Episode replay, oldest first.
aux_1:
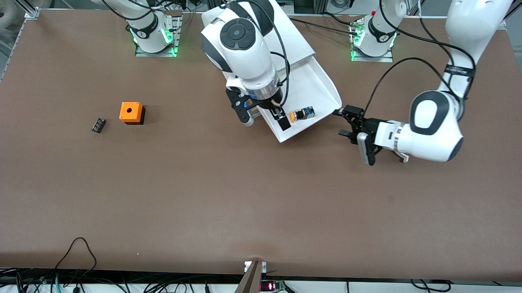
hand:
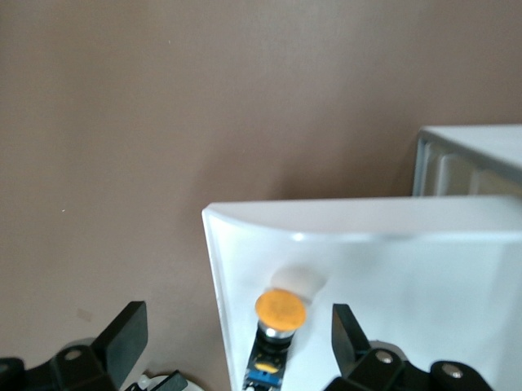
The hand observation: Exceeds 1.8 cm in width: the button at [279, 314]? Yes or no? yes
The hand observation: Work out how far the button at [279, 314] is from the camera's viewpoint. approximately 24 cm
